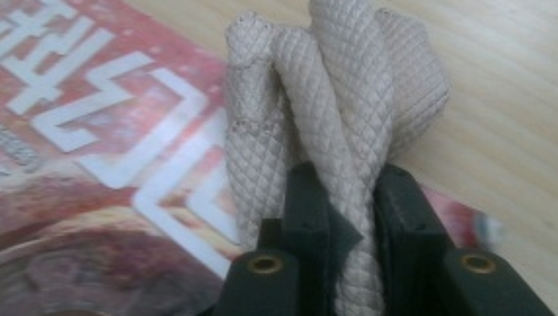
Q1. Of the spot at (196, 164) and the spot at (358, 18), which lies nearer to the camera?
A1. spot at (358, 18)

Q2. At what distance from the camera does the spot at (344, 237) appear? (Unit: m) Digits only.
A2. 0.081

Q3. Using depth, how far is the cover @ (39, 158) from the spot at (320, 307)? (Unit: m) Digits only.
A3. 0.100

